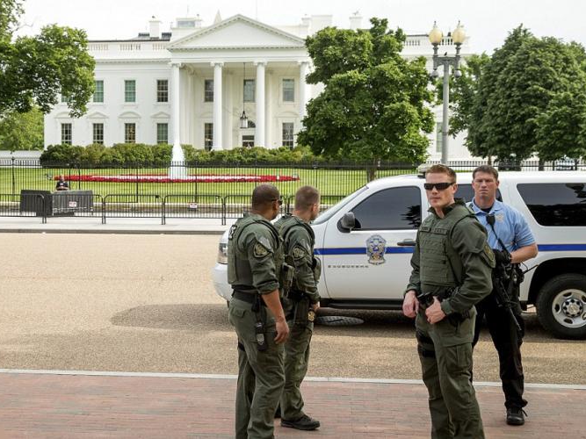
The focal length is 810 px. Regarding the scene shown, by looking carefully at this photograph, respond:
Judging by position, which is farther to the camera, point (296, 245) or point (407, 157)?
point (407, 157)

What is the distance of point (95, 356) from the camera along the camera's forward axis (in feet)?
26.4

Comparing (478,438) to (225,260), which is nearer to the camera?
(478,438)

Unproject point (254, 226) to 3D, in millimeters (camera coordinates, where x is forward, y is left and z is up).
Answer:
(4833, 231, -39)

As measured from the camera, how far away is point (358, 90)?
131 ft

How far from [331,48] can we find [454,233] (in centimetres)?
3667

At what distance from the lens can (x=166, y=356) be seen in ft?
26.3

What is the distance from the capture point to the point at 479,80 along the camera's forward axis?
2400 inches

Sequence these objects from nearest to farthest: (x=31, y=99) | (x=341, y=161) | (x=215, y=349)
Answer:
(x=215, y=349) < (x=341, y=161) < (x=31, y=99)

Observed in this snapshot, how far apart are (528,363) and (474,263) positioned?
11.5 feet

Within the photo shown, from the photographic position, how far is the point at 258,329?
4864 mm

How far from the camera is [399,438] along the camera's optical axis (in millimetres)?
5397

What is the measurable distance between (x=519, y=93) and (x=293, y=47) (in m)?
27.6

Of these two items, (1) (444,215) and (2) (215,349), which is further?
(2) (215,349)

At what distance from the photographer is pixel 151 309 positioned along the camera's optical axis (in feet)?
35.6

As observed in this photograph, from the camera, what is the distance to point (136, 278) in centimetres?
1385

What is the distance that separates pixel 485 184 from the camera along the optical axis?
6.11 metres

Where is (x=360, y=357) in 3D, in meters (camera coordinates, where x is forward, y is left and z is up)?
(7.97, -0.67, -1.36)

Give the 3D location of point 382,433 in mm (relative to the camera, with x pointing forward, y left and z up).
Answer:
(5495, -609, -1454)

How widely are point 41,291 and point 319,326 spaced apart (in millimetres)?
4843

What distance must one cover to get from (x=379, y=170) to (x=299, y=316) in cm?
3122

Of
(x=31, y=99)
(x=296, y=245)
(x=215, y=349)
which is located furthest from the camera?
(x=31, y=99)

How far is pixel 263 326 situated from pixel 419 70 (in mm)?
36396
